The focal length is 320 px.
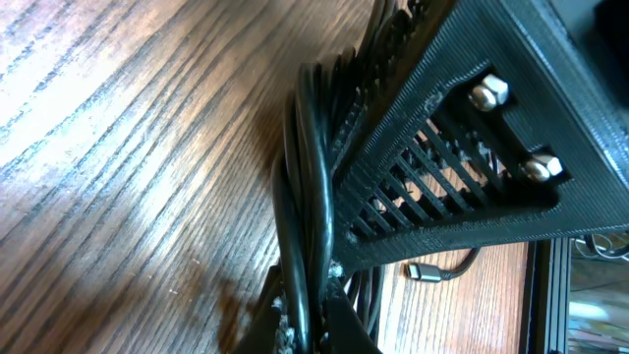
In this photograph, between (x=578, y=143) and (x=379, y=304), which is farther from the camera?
(x=379, y=304)

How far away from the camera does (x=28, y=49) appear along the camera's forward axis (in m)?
0.097

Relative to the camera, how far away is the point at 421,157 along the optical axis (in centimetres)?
8.0

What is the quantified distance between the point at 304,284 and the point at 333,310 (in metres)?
0.014

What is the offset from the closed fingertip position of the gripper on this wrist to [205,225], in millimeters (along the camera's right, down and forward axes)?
(-42, -15, 29)

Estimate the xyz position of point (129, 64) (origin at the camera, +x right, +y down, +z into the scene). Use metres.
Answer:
(-0.067, -0.041, 0.114)

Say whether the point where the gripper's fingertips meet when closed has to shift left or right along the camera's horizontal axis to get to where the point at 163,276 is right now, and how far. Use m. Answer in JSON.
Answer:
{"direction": "left", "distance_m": 0.053}

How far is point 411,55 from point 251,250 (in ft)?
0.329

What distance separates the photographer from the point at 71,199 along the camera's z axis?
0.099 metres

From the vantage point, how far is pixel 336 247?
9.6 centimetres

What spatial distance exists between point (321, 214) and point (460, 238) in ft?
0.123

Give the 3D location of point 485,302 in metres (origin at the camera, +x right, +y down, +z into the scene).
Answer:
(0.137, 0.100, 0.255)

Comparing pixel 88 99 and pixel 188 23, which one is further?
pixel 188 23

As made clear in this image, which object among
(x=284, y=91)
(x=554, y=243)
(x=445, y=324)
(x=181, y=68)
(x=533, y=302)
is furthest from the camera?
(x=554, y=243)

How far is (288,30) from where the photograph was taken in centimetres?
16.1

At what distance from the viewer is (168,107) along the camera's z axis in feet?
0.395

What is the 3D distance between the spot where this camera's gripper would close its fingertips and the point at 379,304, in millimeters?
96

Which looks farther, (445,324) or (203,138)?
(445,324)

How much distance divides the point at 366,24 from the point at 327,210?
0.158 metres

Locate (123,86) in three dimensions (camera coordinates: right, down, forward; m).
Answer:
(-0.068, -0.032, 0.112)

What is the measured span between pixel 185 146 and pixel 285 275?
0.069 m

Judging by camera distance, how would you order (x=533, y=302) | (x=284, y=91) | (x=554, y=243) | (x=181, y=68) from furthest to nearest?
(x=554, y=243) → (x=533, y=302) → (x=284, y=91) → (x=181, y=68)

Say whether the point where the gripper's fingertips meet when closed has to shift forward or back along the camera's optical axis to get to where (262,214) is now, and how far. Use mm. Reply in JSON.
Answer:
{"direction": "forward", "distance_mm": 46}

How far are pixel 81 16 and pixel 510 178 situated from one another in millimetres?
141

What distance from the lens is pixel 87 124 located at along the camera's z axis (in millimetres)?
104

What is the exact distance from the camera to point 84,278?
9.9 centimetres

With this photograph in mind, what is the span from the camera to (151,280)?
4.36 inches
